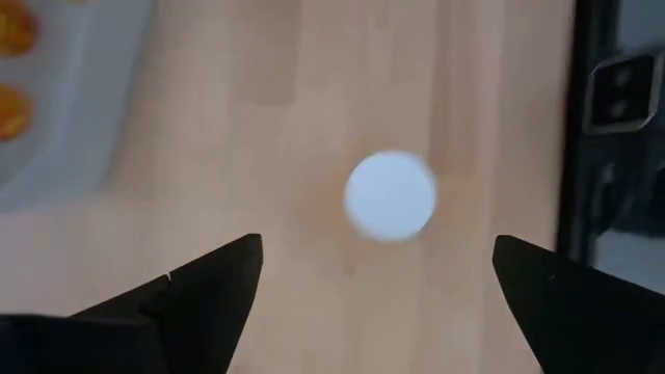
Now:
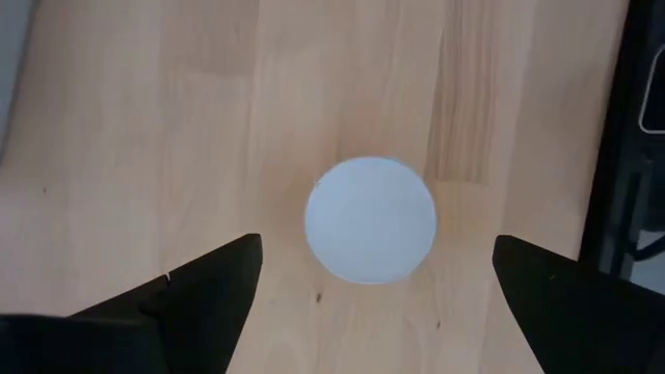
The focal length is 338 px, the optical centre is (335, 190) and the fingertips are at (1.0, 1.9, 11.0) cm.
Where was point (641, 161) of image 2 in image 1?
[594, 158]
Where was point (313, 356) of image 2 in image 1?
[347, 320]
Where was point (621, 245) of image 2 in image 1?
[586, 226]
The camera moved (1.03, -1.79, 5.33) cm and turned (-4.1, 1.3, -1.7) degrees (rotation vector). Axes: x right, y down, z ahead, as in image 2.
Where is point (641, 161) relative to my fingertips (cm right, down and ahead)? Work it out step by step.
Same point in image 1: (594, 158)
Lens distortion: small
With the camera's turn undone = (594, 158) rotated by (4.1, -1.3, 1.7) degrees = (585, 142)
Parallax in x = 585 - 641 = -56 px
Pixels from centre = 585 - 335 = 250 px
Depth = (focal length * move right - pixels from centre * move ahead) / parallax = (338 * 1.03 - 250 * 5.33) / (-56) = (348.14 - 1332.5) / (-56) = -984.36 / (-56) = 17.6 cm
Right of the camera ~ 16.2 cm
Down from the camera ~ -1.5 cm
Offset = (right, down, depth) - fingertips = (16.2, -1.5, 17.6) - (1.0, 1.9, 11.0) = (15.2, -3.4, 6.6) cm
Would closing now pinch that exact spot? no
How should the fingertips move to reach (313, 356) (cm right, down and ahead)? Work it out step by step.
Same point in image 1: (347, 320)
Lens distortion: small
With the camera's turn undone = (347, 320) rotated by (4.1, -1.3, 1.7) degrees = (336, 293)
Parallax in y = 293 - 356 = -63 px
Pixels from centre = 293 - 190 = 103 px
Depth = (focal length * move down - pixels from centre * move ahead) / parallax = (338 * (-1.79) - 103 * 5.33) / (-63) = (-605.02 - 548.99) / (-63) = -1154.01 / (-63) = 18.3 cm
Right of the camera = (x - centre x) * depth / focal length = (313 - 335) * 18.3 / 338 = -1.2 cm
Down from the camera = (y - centre y) * depth / focal length = (356 - 190) * 18.3 / 338 = 9.0 cm
Offset = (right, down, depth) - fingertips = (-1.2, 9.0, 18.3) - (1.0, 1.9, 11.0) = (-2.2, 7.1, 7.3) cm
Would closing now pinch that exact spot? no
